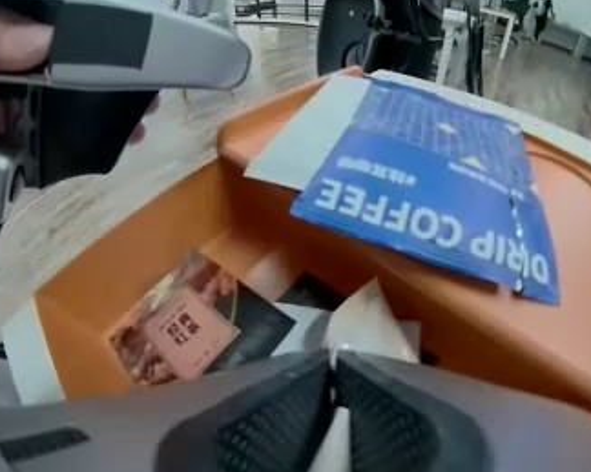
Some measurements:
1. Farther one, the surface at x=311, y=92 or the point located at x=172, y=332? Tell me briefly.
The surface at x=311, y=92, by depth.
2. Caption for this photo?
Blue drip coffee packet on an orange box
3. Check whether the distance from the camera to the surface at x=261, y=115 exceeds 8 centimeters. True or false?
true
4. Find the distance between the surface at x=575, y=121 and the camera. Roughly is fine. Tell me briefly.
Its depth is about 173 centimeters.
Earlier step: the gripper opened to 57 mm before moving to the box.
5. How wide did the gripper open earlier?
It opened to 57 mm.
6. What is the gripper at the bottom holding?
Its dark jaws look closed around the tip of a whitish packet or piece of paper in the box.
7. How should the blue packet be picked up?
Grip it gently by an edge so the packet doesn't get crushed or torn.
